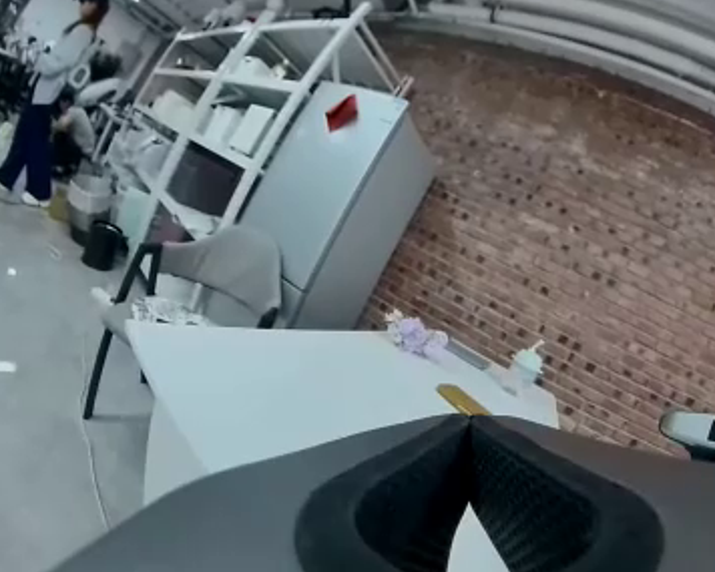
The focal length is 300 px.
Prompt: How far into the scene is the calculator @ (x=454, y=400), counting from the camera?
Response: The calculator @ (x=454, y=400) is at a depth of 635 millimetres.

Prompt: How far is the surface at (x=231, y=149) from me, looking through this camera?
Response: Along the camera's viewing axis, the surface at (x=231, y=149) is 1634 millimetres out.

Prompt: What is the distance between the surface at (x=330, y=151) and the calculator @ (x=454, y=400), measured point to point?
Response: A string stretched from the surface at (x=330, y=151) to the calculator @ (x=454, y=400) would measure 1073 millimetres.

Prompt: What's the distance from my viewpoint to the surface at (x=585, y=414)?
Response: From where the picture was taken, the surface at (x=585, y=414) is about 1107 millimetres away.

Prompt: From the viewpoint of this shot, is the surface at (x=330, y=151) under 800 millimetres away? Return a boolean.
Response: False

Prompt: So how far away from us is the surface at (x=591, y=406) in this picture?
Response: The photo places the surface at (x=591, y=406) at a depth of 1097 millimetres.

